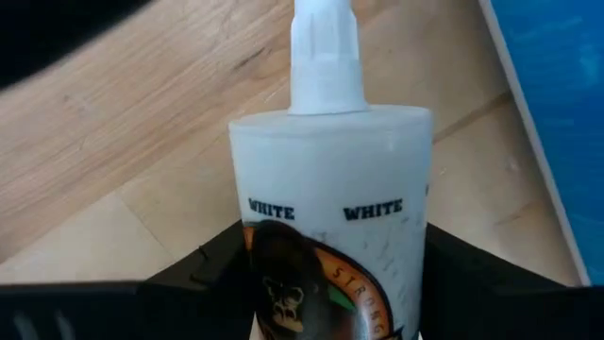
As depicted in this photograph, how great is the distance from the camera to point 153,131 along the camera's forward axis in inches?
3.79

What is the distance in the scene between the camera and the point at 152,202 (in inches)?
4.02

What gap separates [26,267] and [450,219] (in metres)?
0.15

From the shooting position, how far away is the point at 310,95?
0.227 feet

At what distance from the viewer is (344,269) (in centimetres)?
6.5

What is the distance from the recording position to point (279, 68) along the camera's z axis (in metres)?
0.09

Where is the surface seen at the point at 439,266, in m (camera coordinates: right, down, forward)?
(0.033, 0.023, 0.075)

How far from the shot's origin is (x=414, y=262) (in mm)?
72

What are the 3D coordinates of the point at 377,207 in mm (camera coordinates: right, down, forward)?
(15, 7, 63)

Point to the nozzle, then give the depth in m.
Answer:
(327, 66), 0.068 m

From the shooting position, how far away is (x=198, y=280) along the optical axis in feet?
0.20

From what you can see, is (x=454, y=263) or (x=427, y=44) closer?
(x=454, y=263)

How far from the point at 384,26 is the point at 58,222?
12.4cm

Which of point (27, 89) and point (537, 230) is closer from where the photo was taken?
point (27, 89)

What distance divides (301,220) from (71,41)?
0.283 ft

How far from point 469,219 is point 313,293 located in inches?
2.87

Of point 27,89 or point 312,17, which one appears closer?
point 312,17

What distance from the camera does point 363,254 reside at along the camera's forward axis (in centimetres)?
6.5
